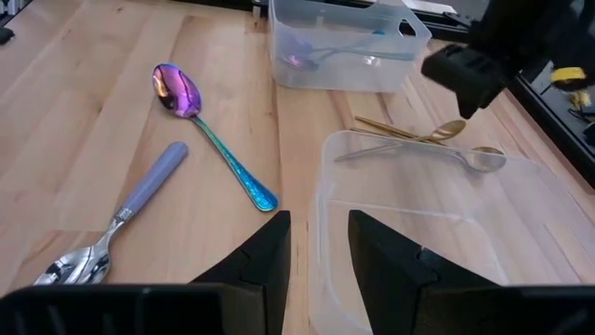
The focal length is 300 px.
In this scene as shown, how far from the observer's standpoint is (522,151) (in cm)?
39.0

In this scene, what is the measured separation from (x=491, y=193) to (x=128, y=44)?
0.475 metres

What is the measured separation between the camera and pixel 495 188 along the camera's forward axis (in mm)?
337

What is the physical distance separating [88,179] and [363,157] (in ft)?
0.863

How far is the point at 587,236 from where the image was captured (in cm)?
31.4

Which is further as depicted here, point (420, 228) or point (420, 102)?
point (420, 102)

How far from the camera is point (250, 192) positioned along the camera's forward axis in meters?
0.271

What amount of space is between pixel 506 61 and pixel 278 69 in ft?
0.769

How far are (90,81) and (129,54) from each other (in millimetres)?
66

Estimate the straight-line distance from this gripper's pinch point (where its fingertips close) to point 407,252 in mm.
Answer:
40

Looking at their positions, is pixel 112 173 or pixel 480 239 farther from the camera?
pixel 480 239

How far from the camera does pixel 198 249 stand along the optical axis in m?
0.232

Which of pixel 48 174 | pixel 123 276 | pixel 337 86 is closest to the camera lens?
pixel 123 276

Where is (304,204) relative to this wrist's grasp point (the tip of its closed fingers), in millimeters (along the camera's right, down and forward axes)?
(-2, 13, 168)

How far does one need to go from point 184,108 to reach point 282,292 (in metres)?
0.272

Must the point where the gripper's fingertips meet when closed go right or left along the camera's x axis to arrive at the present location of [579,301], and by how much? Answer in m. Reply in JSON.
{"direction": "right", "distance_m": 0.023}

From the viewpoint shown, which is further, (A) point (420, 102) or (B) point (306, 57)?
(A) point (420, 102)

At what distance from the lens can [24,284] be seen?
19.7 centimetres

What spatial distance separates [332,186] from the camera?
0.976 feet

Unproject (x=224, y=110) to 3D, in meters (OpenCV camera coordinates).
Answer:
(-0.079, -0.067, 0.340)

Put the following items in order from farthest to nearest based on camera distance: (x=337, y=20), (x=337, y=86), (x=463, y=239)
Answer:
(x=337, y=20) > (x=337, y=86) > (x=463, y=239)

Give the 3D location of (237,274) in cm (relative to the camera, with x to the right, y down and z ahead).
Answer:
(-1.2, 2.1, 6.1)

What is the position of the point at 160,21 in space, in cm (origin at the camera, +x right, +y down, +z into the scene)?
(-19.6, -21.5, 43.7)

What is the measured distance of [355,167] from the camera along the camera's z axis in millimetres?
320

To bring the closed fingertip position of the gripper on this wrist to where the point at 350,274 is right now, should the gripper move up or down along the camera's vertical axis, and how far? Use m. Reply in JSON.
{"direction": "down", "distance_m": 0.066}

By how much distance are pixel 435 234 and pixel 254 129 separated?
0.687 feet

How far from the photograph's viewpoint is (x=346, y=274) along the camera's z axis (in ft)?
0.791
